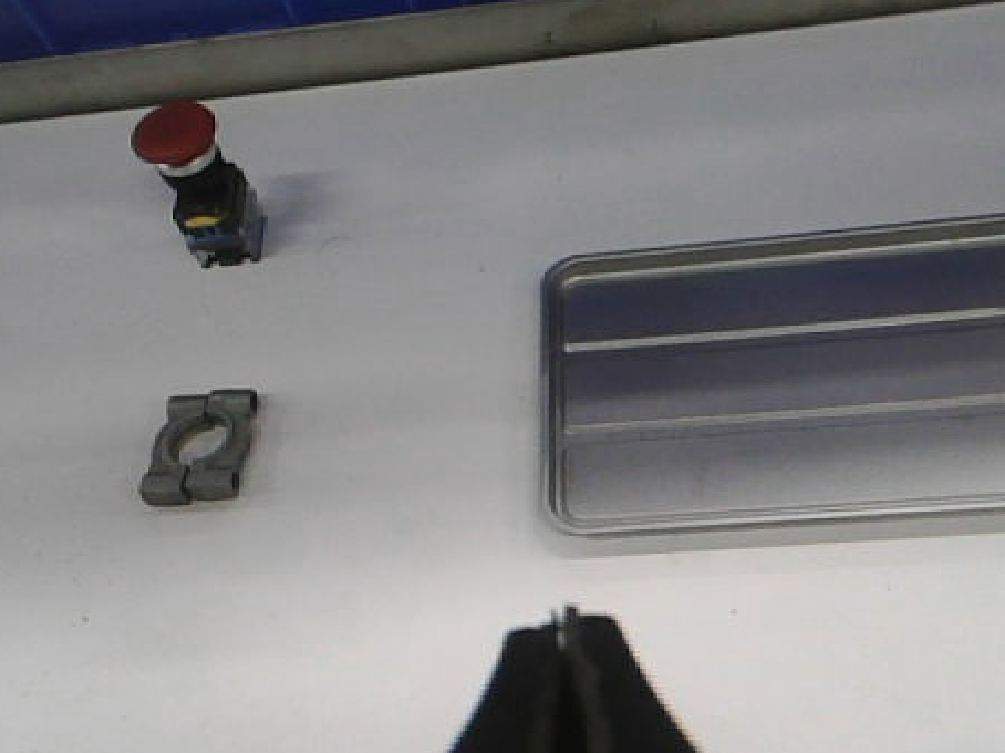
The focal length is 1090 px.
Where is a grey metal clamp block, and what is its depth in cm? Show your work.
Position in the image: (209, 477)
Edge pixels: (185, 504), (214, 391)
Size in the image = √((214 - 185)² + (504 - 391)²) = 117 px
Physical size ≈ 5.2 cm
Distance = focal length · physical size / size in the image = 1090 · 5.2 / 117 = 48.4 cm
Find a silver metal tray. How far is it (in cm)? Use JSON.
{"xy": [937, 366], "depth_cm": 44.5}
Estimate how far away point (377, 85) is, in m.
0.60
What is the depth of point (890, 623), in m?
0.39
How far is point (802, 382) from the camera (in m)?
0.45
